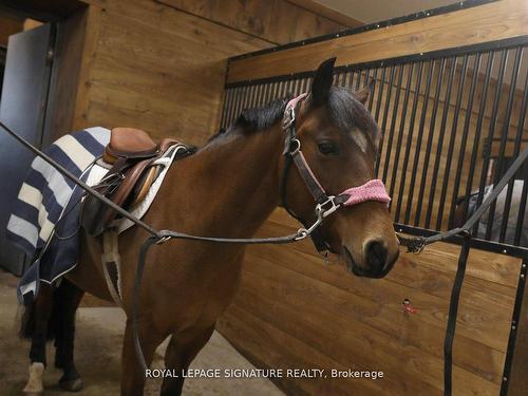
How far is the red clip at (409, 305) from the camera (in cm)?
170.0
